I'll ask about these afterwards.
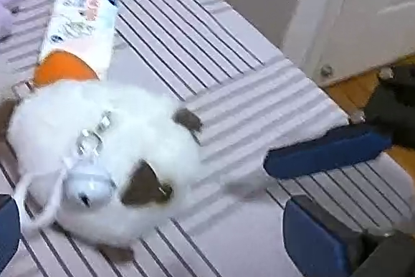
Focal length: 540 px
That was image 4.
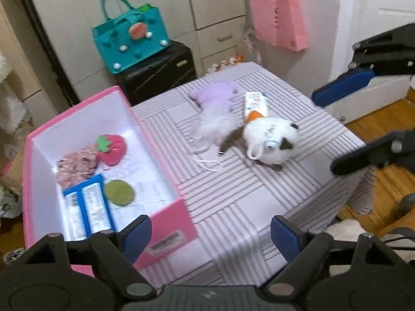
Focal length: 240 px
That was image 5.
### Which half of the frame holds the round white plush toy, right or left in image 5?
Right

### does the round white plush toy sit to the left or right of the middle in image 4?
Left

